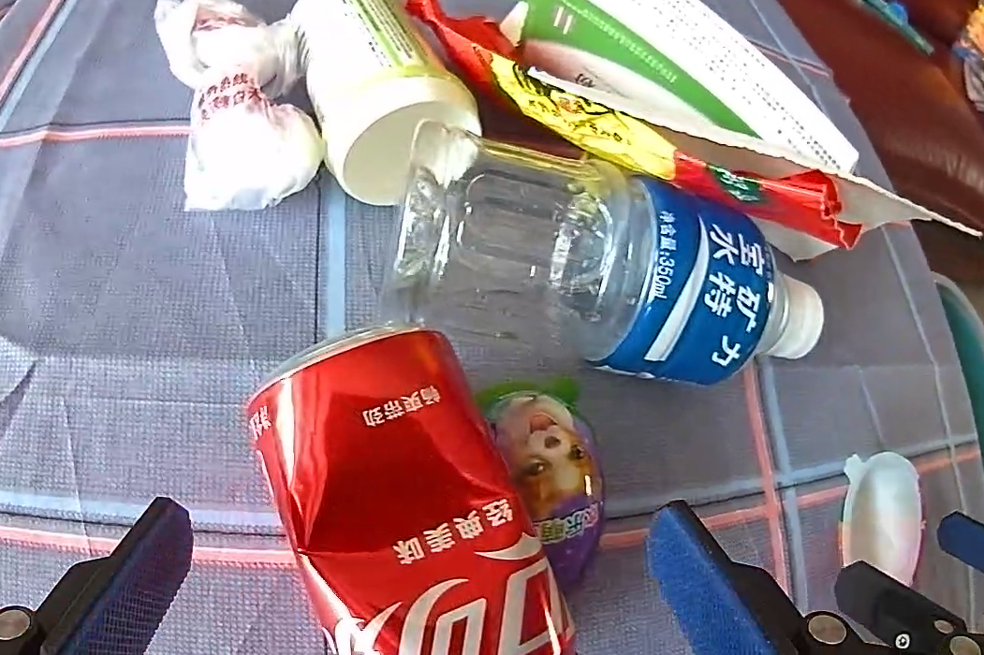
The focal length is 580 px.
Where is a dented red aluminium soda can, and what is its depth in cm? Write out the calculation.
Position in the image: (422, 538)
Opposite edges: (303, 583), (516, 488)
Apparent size = √((516 - 303)² + (583 - 488)²) = 233 px
Physical size ≈ 5.2 cm
Depth = focal length · physical size / apparent size = 580 · 5.2 / 233 = 12.9 cm
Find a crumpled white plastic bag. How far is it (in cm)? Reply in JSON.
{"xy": [237, 115], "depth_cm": 17.4}
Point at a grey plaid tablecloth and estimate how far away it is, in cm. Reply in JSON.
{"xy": [77, 302], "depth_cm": 17.6}
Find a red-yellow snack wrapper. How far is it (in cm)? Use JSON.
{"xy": [620, 125], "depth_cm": 14.2}
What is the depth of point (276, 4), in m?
0.25
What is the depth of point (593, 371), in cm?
19.8
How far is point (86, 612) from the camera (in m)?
0.07
